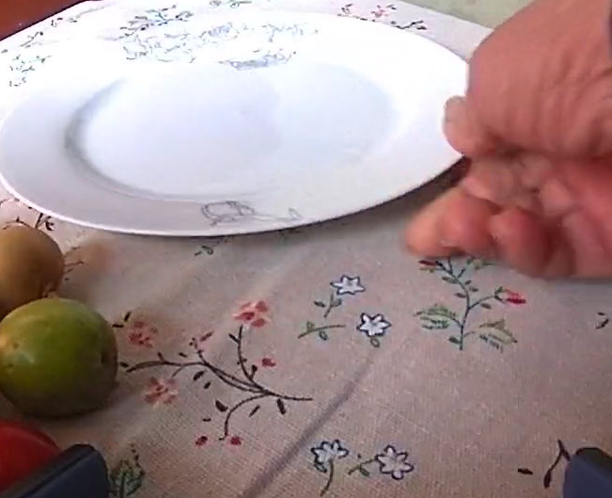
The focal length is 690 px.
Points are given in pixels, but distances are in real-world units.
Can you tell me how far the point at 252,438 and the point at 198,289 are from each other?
5.9 centimetres

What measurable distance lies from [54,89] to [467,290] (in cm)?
21.5

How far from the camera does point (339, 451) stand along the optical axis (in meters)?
0.159

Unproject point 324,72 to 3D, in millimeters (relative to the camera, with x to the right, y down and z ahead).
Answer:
(8, -83, 324)

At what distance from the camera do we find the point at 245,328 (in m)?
0.193

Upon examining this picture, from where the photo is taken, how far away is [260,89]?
31.2 cm

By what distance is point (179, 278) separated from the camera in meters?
0.212

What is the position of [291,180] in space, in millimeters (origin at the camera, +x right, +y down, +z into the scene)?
(-5, -24, 245)

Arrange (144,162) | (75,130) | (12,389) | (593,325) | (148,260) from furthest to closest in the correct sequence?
1. (75,130)
2. (144,162)
3. (148,260)
4. (593,325)
5. (12,389)

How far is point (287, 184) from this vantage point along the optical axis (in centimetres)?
23.9

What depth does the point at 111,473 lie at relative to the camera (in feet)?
0.507

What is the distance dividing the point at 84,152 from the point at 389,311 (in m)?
0.145

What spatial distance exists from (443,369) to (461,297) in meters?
0.029

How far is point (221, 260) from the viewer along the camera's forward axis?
218 mm

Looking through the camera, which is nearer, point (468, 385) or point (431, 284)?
point (468, 385)

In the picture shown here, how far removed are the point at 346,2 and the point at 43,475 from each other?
13.70 inches

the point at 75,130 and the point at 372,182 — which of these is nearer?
the point at 372,182

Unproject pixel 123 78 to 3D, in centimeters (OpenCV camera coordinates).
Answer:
(-8.8, -8.3, 32.4)

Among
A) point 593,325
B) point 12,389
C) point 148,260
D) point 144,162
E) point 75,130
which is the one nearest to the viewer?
point 12,389

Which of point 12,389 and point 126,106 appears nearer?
point 12,389

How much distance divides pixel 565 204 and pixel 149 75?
0.720 ft

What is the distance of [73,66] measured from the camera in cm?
32.6

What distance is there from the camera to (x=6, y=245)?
0.639 feet
